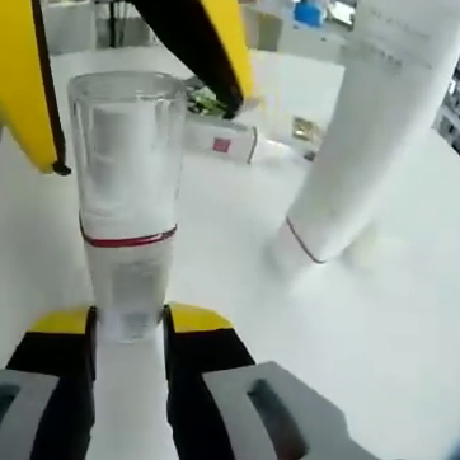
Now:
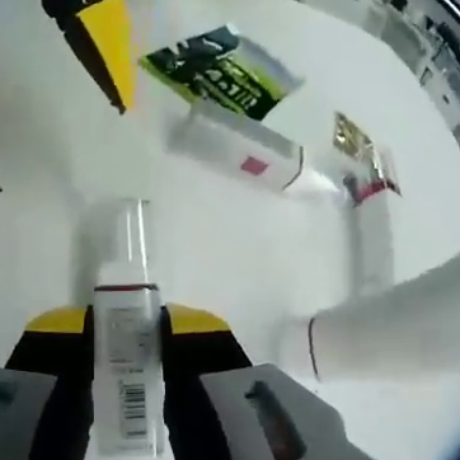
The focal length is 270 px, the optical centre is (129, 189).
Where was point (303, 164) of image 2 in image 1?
[257, 136]
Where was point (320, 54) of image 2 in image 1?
[279, 82]
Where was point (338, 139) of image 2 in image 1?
[296, 132]
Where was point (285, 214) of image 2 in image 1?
[254, 176]
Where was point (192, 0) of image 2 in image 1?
[169, 61]
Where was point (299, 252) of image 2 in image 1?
[271, 198]
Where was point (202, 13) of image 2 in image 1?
[177, 69]
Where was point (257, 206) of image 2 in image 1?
[229, 173]
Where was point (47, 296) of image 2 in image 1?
[77, 233]
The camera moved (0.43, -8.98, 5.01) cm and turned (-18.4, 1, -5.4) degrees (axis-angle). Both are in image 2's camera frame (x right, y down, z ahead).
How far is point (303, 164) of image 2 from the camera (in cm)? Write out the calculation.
In image 1: (257, 136)
Lens distortion: too large to triangulate
Estimated depth ≈ 15.1 cm
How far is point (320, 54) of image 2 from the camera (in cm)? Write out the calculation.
In image 1: (279, 82)
Lens distortion: too large to triangulate
Estimated depth ≈ 29.8 cm
